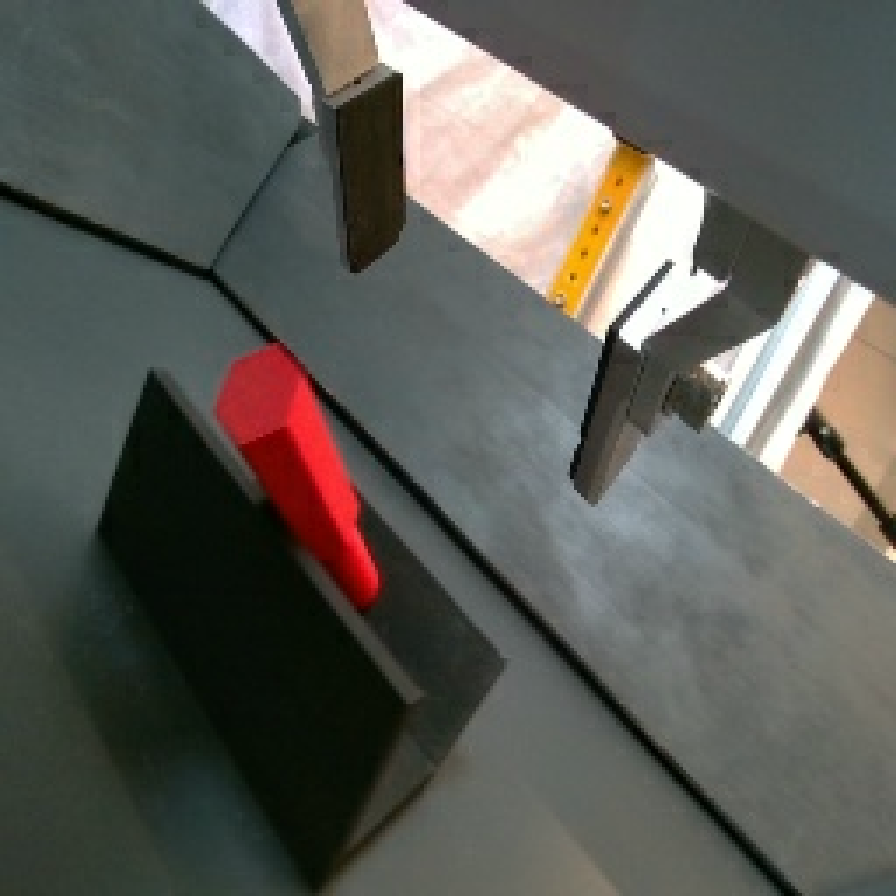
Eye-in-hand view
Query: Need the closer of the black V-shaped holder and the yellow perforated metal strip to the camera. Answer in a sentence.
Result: The black V-shaped holder is closer to the camera.
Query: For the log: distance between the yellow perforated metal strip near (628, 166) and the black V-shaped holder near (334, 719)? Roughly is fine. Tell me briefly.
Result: Just about 500 millimeters.
